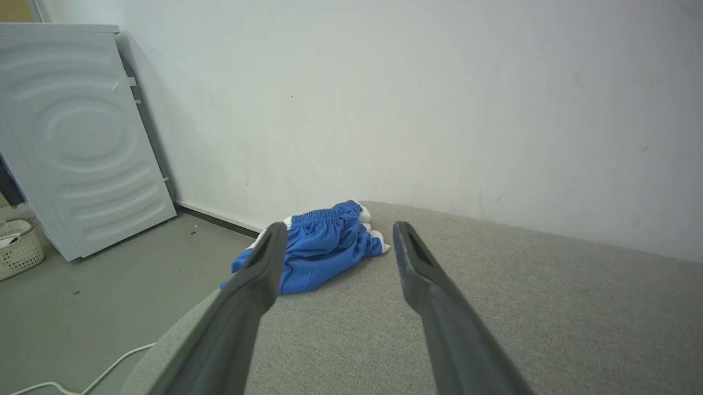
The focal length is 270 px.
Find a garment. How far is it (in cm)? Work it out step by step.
Pixel: (324, 249)
Edge pixels: (304, 213), (337, 274)
Span in pixels = √((337 − 304)² + (274 − 213)²) = 69 px
True span ≈ 9.0 cm
Depth = focal length × true span ÷ span in pixels = 270 × 9.0 ÷ 69 = 35.2 cm
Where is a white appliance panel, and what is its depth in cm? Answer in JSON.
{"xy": [77, 137], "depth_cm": 105.3}
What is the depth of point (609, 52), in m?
0.386
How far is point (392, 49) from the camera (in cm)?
55.8
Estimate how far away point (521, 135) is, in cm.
50.3
